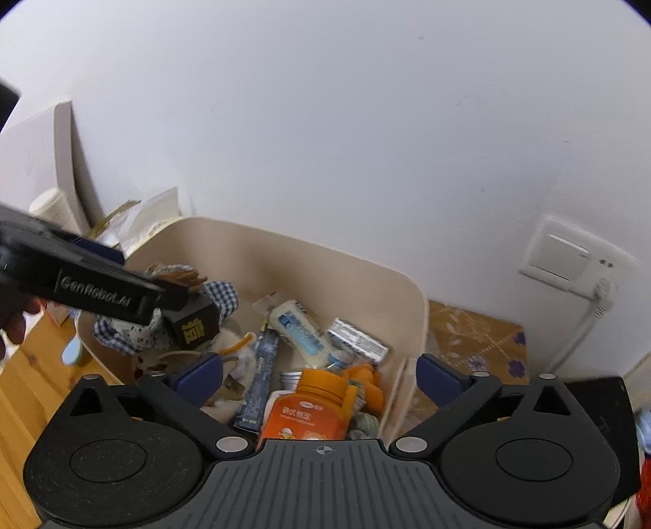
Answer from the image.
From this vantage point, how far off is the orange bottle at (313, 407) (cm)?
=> about 18.9 centimeters
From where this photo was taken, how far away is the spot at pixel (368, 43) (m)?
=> about 0.220 meters
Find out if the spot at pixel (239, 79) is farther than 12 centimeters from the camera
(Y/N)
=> Y
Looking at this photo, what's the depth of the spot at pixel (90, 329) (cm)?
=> about 21.9 centimeters
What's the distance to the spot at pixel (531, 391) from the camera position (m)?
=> about 0.071 meters
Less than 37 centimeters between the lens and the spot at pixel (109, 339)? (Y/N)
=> Y
